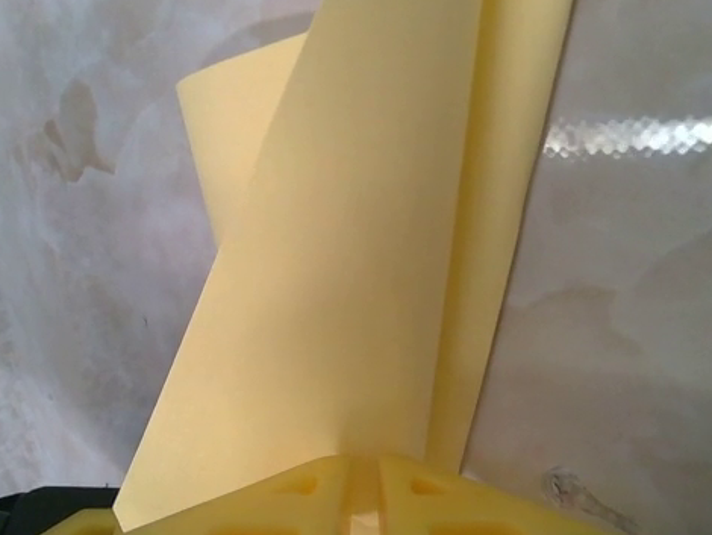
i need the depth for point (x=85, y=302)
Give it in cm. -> 19.7 centimeters
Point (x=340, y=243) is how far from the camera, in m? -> 0.084 meters
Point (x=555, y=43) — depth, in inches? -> 2.8 inches
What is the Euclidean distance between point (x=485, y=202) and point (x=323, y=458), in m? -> 0.045 meters
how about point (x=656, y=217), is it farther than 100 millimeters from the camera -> no
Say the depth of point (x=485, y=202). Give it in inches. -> 3.2 inches
